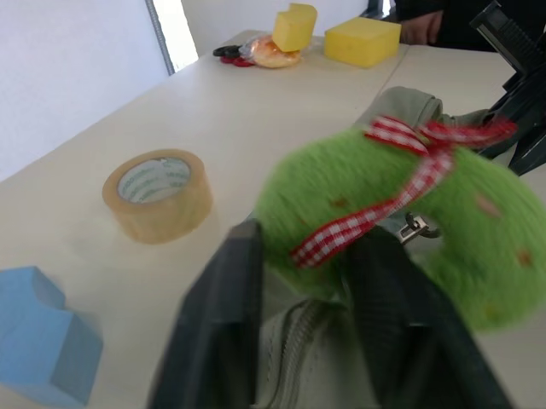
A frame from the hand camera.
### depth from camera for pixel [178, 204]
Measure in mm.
325 millimetres

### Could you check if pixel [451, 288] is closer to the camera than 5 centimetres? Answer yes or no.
No

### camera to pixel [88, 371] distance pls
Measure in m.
0.242 metres

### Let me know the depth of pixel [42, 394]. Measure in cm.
22.0 centimetres

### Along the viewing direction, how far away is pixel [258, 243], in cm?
8.4 centimetres

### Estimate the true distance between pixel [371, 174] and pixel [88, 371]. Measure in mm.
259 millimetres

